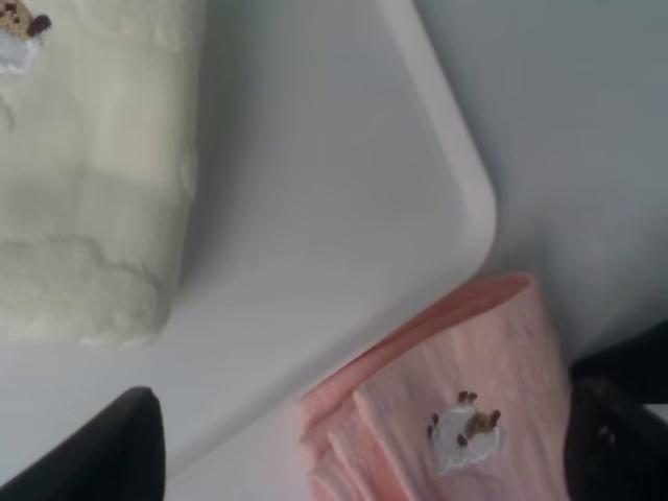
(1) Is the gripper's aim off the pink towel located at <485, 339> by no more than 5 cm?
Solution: Nope.
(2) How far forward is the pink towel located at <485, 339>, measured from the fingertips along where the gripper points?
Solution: 14.0 cm.
